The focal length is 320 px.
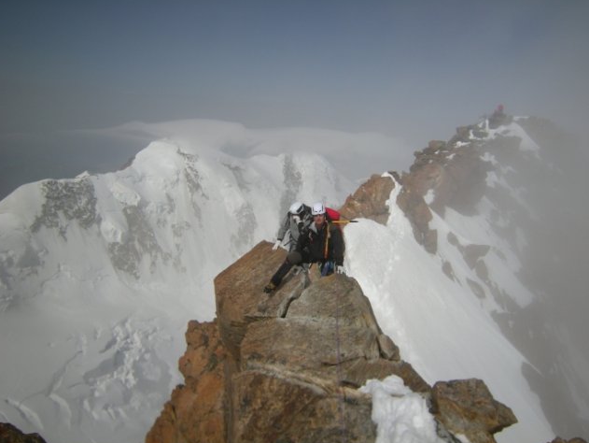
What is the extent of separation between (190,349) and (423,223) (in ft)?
124

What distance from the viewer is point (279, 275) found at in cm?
1003

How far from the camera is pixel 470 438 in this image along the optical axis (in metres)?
6.17

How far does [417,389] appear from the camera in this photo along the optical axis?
7604 mm

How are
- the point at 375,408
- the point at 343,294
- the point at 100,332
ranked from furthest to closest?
the point at 100,332 → the point at 343,294 → the point at 375,408

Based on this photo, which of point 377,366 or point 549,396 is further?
point 549,396

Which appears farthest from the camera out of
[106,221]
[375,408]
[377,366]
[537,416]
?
[106,221]

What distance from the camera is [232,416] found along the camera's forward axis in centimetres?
767

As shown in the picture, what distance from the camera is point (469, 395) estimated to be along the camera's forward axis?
7.46 m

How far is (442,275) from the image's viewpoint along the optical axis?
135 ft

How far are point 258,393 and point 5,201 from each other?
283 feet

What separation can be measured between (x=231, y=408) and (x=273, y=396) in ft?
5.29

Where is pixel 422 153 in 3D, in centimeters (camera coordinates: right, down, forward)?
(2591, -1364, 6510)

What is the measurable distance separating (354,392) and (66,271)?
2989 inches

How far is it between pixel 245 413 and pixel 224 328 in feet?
14.1

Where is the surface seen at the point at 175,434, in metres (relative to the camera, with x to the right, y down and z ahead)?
(-3.73, 6.64, 9.81)

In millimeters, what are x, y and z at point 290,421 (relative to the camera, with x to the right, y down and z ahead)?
(-78, 4224, 6705)

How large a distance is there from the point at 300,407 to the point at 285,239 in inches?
212

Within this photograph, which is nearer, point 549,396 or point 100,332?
point 549,396

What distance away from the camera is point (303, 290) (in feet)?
31.6

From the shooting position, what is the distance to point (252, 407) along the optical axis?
7095mm

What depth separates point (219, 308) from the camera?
11375 millimetres

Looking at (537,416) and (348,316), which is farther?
(537,416)
